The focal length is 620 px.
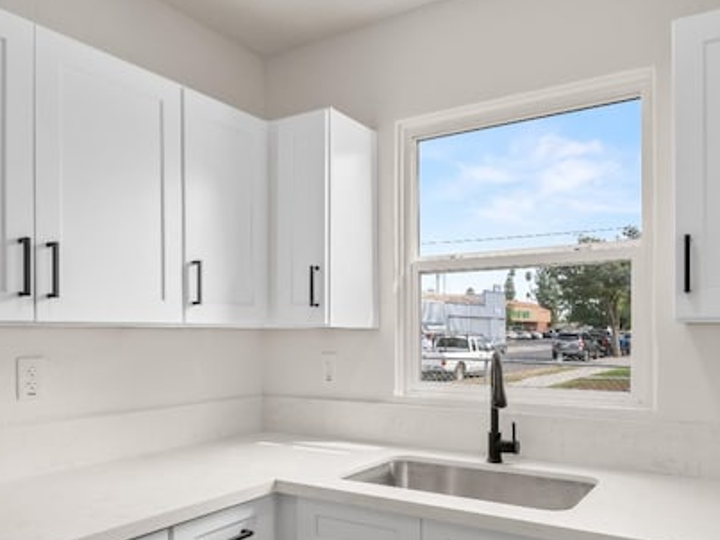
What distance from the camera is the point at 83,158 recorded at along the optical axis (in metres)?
1.82

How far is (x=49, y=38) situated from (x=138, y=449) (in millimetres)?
1341

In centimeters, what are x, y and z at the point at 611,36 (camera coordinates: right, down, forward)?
(84, -77, 209)

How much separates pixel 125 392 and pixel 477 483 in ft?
4.24

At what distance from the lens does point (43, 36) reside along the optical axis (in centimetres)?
175

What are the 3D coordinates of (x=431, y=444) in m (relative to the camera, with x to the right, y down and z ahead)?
(0.27, 0.66, 2.28)

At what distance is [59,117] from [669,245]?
5.95 feet

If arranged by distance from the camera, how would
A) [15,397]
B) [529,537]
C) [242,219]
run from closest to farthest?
[529,537], [15,397], [242,219]

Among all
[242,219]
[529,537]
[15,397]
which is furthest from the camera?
[242,219]

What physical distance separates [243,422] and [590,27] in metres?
2.05

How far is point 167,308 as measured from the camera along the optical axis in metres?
2.02

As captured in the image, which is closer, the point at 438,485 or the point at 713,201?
the point at 713,201

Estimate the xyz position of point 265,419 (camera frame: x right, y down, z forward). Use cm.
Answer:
(-43, 68, 279)

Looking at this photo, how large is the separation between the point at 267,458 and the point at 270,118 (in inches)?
62.1

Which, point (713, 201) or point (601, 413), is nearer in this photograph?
point (713, 201)

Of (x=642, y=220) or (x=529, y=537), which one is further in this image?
(x=642, y=220)

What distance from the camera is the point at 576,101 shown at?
7.19 feet

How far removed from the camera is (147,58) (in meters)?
2.47

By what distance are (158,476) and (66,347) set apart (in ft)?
1.78

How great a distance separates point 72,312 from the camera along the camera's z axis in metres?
1.75

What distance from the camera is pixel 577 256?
2152 mm

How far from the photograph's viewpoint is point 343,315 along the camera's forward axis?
235cm

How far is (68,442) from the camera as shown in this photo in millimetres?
2040
